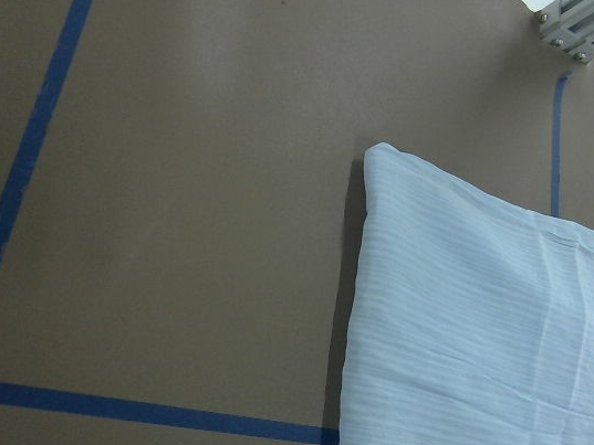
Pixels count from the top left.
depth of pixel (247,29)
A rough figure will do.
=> Approximately 35 cm
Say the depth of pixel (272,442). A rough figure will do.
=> Approximately 30 cm
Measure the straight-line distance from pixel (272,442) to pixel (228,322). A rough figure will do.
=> Approximately 7 cm
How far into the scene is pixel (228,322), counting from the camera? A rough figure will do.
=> Approximately 30 cm
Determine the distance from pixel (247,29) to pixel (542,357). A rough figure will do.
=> Approximately 33 cm
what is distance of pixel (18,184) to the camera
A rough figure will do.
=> Approximately 27 cm
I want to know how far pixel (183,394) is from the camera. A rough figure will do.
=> Approximately 28 cm
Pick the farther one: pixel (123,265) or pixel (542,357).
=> Pixel (542,357)
